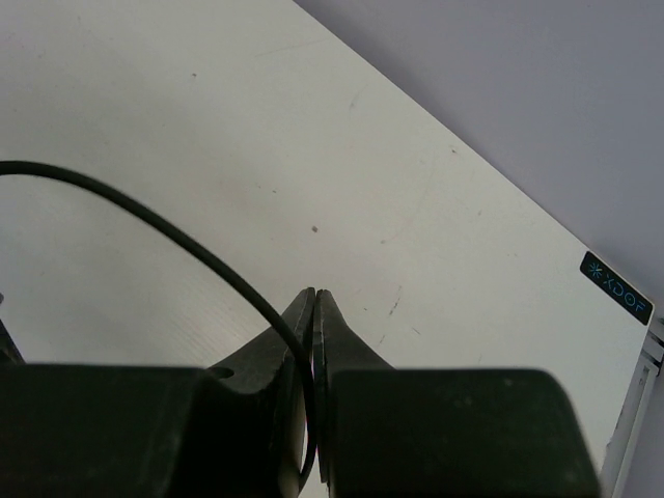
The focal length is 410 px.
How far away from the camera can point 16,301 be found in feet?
1.065

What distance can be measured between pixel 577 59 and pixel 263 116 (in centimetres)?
30.5

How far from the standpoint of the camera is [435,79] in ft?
1.531

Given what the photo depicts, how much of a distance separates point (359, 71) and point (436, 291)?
27.5cm

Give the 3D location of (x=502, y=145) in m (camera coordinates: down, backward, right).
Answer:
(-0.129, -0.476, 0.201)

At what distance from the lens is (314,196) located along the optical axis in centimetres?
42.1

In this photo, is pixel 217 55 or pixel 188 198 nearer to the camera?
pixel 188 198

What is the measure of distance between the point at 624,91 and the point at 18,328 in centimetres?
55.2

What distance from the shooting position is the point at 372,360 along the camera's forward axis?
0.283 ft

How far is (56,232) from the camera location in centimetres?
34.7

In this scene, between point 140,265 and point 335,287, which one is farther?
point 335,287

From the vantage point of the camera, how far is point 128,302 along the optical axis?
346 mm

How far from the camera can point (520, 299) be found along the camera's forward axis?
0.451 m

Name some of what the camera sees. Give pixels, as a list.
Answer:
- thin cord (156, 224)

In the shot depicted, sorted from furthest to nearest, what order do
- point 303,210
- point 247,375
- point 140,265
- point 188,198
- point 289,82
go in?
point 289,82 → point 303,210 → point 188,198 → point 140,265 → point 247,375

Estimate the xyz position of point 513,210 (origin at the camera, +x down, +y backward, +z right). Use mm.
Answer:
(-54, -485, 216)

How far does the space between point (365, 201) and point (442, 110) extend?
163 millimetres

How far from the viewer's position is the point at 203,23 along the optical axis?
447 millimetres
